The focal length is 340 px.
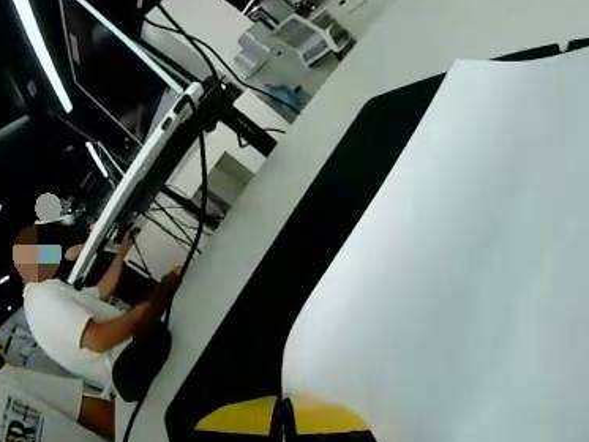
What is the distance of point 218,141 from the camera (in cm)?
183.5

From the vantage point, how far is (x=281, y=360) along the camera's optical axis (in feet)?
0.505

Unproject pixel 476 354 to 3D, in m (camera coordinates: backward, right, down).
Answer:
(-0.086, 0.057, 0.039)

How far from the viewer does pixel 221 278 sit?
291mm

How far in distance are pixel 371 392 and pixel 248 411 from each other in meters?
0.044

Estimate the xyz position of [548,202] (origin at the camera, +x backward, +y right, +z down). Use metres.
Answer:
(-0.091, 0.089, -0.009)

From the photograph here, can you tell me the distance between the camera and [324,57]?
2.927 m

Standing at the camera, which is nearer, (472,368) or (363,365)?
(472,368)

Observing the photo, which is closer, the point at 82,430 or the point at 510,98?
the point at 510,98

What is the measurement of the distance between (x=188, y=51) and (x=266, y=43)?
1.183 m

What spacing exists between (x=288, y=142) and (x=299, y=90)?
3.535 meters

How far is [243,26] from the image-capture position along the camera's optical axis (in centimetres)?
390.1

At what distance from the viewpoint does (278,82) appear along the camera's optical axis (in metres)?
3.731

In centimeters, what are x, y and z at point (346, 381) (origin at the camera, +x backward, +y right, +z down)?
(-11.5, 2.0, 6.0)

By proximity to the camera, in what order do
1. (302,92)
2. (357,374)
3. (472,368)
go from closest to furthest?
(472,368), (357,374), (302,92)

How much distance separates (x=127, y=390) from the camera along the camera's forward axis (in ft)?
0.889

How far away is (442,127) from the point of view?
16.8 cm

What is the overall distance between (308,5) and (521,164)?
5.151 meters

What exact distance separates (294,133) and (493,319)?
36.5 cm

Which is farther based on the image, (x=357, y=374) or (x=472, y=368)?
(x=357, y=374)

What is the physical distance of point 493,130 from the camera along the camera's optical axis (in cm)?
13.6

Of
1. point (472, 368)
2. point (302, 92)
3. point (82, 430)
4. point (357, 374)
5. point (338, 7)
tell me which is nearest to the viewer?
point (472, 368)

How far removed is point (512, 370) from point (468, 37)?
0.850 ft
